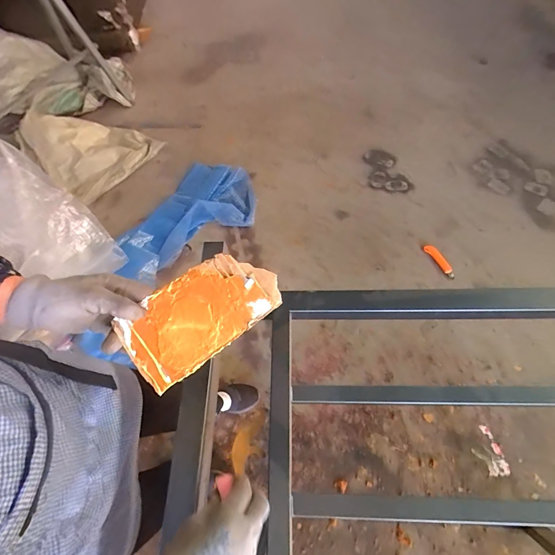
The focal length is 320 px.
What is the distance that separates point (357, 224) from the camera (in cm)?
157.2

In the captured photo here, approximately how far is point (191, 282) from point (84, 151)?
1898 mm

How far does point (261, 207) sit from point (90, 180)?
39.98 inches

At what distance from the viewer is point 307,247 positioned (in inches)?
60.92

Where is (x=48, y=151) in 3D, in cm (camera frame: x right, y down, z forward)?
(-129.0, -70.9, 182.3)

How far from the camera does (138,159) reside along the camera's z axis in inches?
73.34

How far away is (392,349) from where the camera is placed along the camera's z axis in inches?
49.83

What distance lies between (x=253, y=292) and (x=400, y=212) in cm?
135.4

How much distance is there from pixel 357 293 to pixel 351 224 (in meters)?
1.096

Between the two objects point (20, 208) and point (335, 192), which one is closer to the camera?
point (20, 208)

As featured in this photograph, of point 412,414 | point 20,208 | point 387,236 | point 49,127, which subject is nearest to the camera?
point 20,208

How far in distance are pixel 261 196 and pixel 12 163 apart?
41.13 inches

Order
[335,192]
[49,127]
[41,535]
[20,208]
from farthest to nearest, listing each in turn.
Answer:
[49,127]
[335,192]
[20,208]
[41,535]

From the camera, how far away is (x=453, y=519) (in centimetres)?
40.2

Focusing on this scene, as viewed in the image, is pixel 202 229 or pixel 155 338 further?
pixel 202 229

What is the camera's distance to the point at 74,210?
0.972m

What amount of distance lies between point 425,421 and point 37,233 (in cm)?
144.3

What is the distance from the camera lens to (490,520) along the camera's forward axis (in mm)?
399

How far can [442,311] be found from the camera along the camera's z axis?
52.8cm

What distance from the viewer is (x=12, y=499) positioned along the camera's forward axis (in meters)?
0.293

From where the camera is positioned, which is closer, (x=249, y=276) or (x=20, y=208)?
(x=249, y=276)

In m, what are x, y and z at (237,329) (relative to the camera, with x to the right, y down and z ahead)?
(-0.051, 0.067, 0.411)

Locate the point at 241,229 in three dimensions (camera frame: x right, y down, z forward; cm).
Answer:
(-17.6, -23.4, 157.3)
